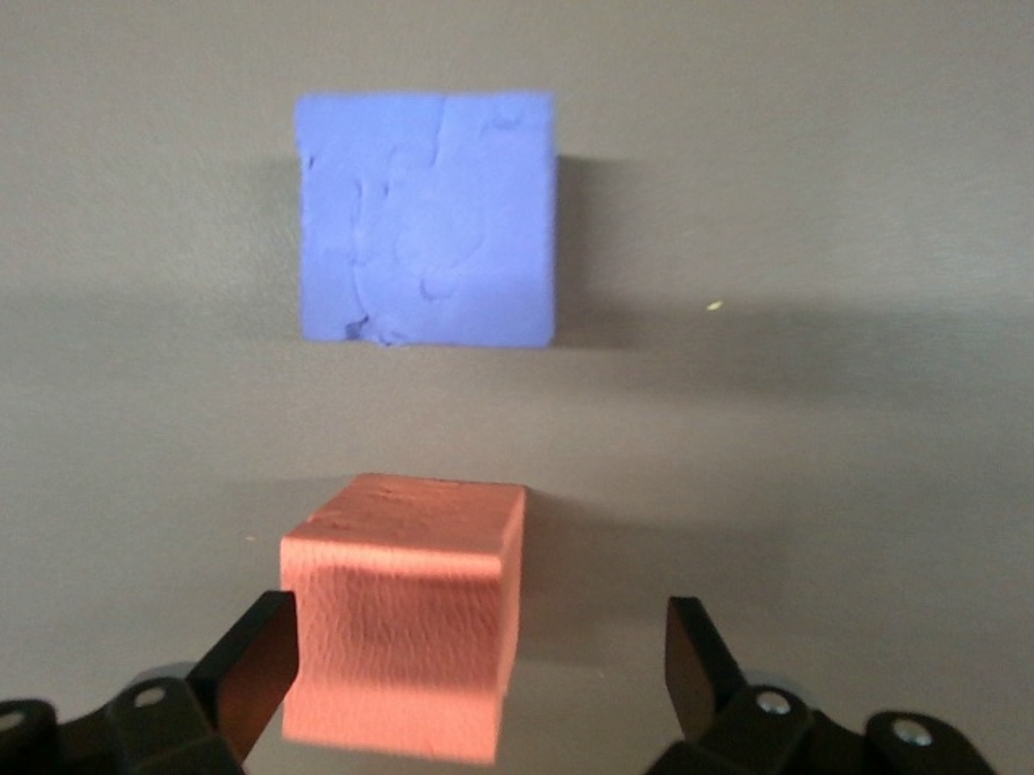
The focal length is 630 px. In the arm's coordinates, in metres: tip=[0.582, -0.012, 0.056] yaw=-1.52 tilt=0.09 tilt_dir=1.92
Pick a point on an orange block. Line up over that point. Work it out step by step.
Orange block: pixel (404, 572)
Spot straight below the gripper: (482, 630)
Error right in the picture ≈ -0.019 m
Error up in the picture ≈ 0.017 m
Picture right, in the arm's axes = (cos(yaw), sin(yaw)) = (cos(-1.52), sin(-1.52)) = (0.051, -0.999)
Picture up, in the arm's axes = (-sin(yaw), cos(yaw)) = (0.999, 0.051)
Move = error right · picture right + error up · picture up = -0.019 · (0.051, -0.999) + 0.017 · (0.999, 0.051) = (0.016, 0.020) m
Target = tip + move = (0.582, -0.012) + (0.016, 0.020) = (0.598, 0.008) m
Distance to move = √(0.016² + 0.020²) = 0.026 m
Lined up to begin with (within 0.02 m)? 0.026 ≥ 0.02, so no
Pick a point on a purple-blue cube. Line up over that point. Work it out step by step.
Purple-blue cube: pixel (428, 189)
Spot straight below the gripper: (482, 630)
Error right in the picture ≈ -0.009 m
Error up in the picture ≈ 0.113 m
Picture right, in the arm's axes = (cos(yaw), sin(yaw)) = (cos(-1.52), sin(-1.52)) = (0.051, -0.999)
Picture up, in the arm's axes = (-sin(yaw), cos(yaw)) = (0.999, 0.051)
Move = error right · picture right + error up · picture up = -0.009 · (0.051, -0.999) + 0.113 · (0.999, 0.051) = (0.112, 0.015) m
Target = tip + move = (0.582, -0.012) + (0.112, 0.015) = (0.694, 0.003) m
Distance to move = √(0.112² + 0.015²) = 0.113 m
Lined up to begin with (within 0.02 m)? 0.113 ≥ 0.02, so no
